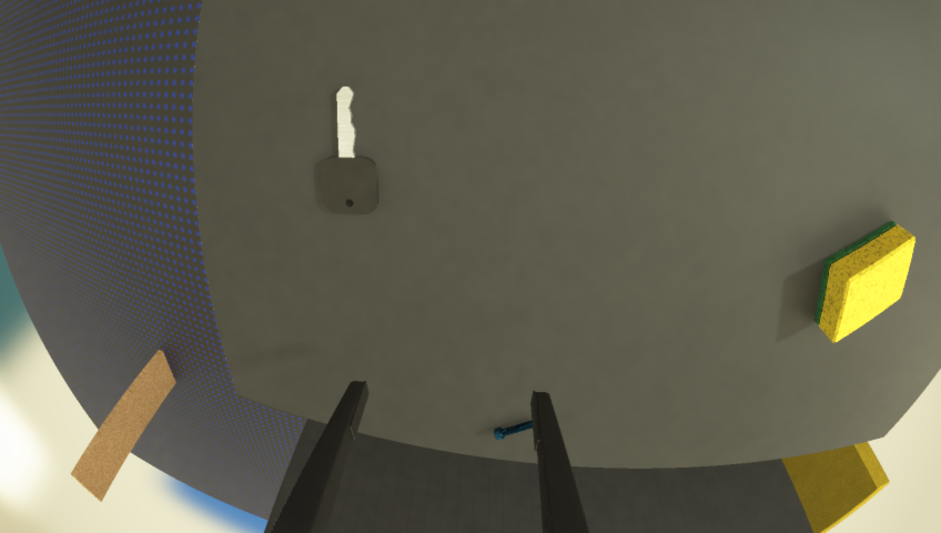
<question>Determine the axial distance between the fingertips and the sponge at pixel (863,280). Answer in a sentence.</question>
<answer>Along the tool axis, the sponge at pixel (863,280) sits beyond the tool tip by 1.6 inches.</answer>
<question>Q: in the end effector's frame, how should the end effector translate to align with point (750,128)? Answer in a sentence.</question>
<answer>In the plane normal to the approach direction, the tool must move to align with point (750,128) by 5.6 inches right and 3.8 inches up.</answer>
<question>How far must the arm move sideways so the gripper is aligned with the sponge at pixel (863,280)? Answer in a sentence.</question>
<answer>The lateral offset of the sponge at pixel (863,280) from the gripper fingertips is 10.3 inches right.</answer>
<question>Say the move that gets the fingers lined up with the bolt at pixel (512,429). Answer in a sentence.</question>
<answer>Lining the jaws up with the bolt at pixel (512,429) requires a translation of 1.4 inches right and 4.5 inches down.</answer>
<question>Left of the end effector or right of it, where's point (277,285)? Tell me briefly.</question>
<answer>Relative to my fingers, point (277,285) is on my left.</answer>
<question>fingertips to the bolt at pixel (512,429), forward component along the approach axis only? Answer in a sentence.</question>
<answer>Measured along the approach axis, the fingertips are short of the bolt at pixel (512,429) by 2.6 inches.</answer>
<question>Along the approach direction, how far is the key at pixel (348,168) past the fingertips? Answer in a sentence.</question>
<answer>The remaining forward travel before the fingers are even with the key at pixel (348,168) is 2.6 inches.</answer>
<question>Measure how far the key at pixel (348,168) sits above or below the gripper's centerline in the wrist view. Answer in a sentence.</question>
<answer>The vertical component of the key at pixel (348,168)'s offset from the gripper axis, in the wrist image, is 2.6 inches up.</answer>
